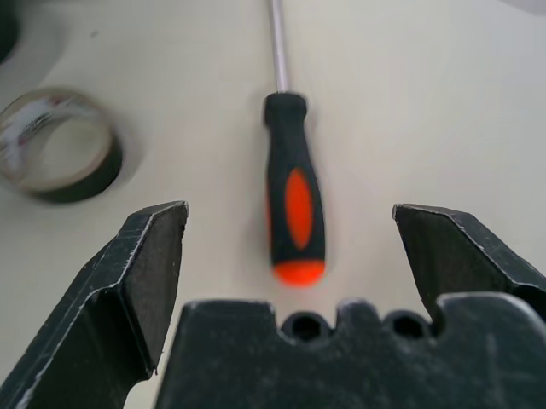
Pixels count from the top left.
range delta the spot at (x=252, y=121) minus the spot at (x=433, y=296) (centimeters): 10
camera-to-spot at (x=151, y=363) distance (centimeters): 7
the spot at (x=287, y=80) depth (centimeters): 19
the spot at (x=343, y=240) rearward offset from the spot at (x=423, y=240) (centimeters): 7
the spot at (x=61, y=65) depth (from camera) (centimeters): 18
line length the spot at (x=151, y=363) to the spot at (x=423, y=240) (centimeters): 7
